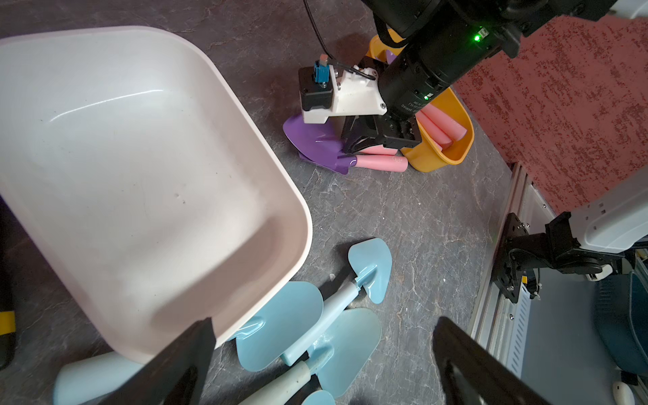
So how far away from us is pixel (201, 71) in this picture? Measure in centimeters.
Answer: Pixel (201, 71) sits about 22.6 cm away.
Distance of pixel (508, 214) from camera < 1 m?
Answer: Yep.
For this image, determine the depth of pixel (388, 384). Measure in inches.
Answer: About 11.0 in from the camera.
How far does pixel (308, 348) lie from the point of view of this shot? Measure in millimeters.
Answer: I'd estimate 242 mm.
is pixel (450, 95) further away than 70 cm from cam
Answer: Nope.
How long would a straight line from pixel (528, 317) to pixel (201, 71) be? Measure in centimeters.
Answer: Roughly 67.9 cm in a straight line.
